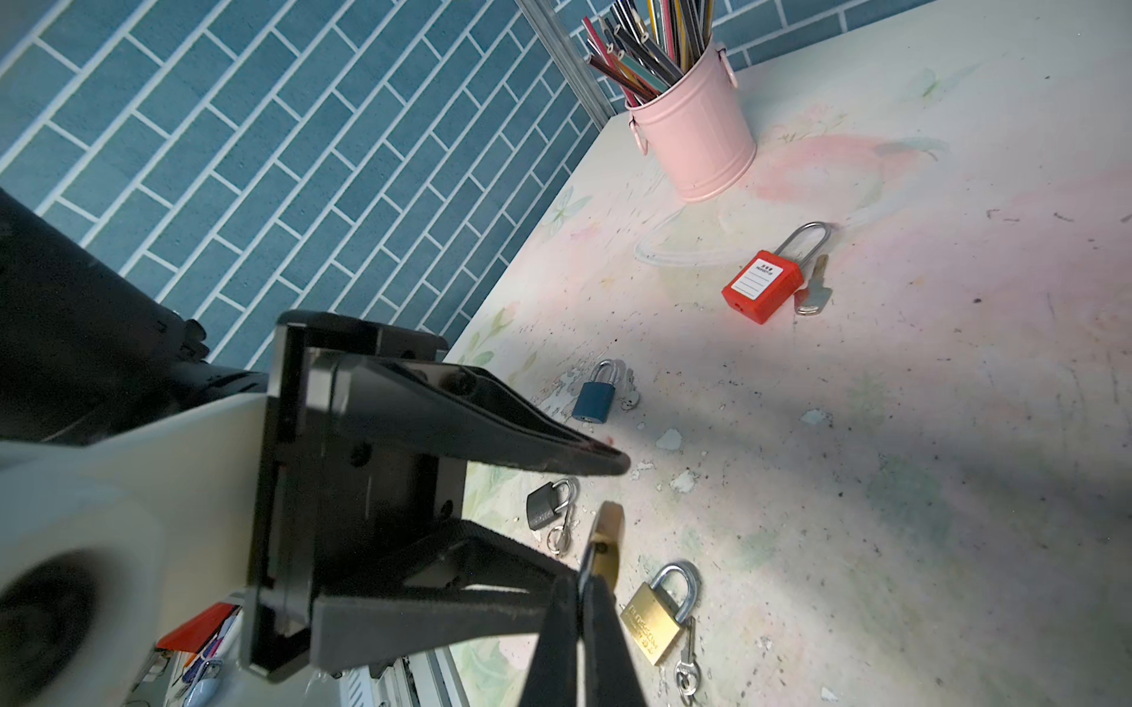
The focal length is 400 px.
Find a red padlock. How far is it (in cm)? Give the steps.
Pixel: (768, 281)
Edge pixels: (764, 250), (800, 286)
Size in the image = sqrt((800 - 764)**2 + (286 - 250)**2) = 51 px
True size ~ 3.8 cm
Depth = focal length * true size / size in the image = 400 * 3.8 / 51 = 29.8 cm
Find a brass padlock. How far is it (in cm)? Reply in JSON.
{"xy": [654, 627], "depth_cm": 24.3}
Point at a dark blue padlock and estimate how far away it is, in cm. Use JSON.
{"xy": [595, 399], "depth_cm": 37.4}
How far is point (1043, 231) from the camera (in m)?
0.23
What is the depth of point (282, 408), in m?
0.12
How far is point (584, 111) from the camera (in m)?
0.79
